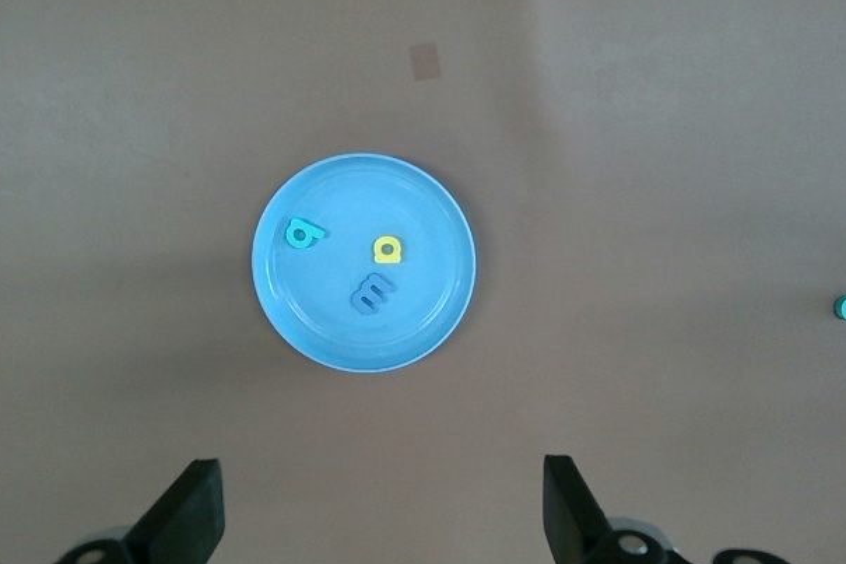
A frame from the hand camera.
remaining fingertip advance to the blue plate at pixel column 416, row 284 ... 34.1 centimetres
